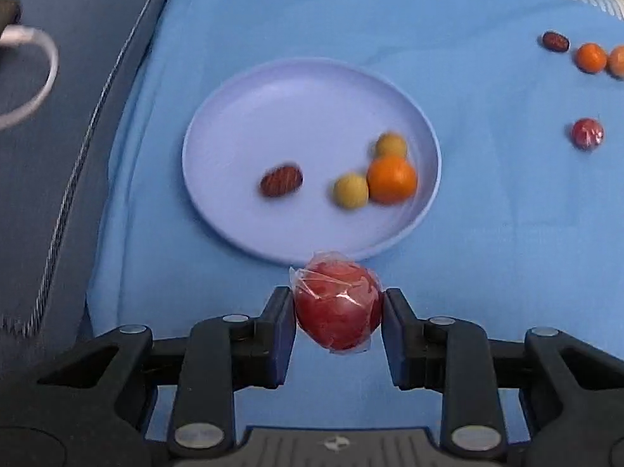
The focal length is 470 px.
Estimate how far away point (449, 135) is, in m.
0.412
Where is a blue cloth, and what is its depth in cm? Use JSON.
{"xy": [482, 28], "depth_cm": 50.8}
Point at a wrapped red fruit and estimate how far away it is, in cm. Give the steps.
Position in the image: (337, 310)
Edges: (337, 257), (337, 352)
Size in pixels = 352 - 257 = 95 px
True size ≈ 3.0 cm
Depth = focal length * true size / size in pixels = 470 * 3.0 / 95 = 14.8 cm
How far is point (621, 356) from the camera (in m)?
0.300
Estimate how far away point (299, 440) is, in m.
0.060
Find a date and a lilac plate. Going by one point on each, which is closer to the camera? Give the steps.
Date: pixel (280, 180), depth ≈ 34.6 cm
Lilac plate: pixel (229, 117), depth ≈ 38.7 cm
Compare the depths: 34.6 < 38.7
Closer to the camera: date
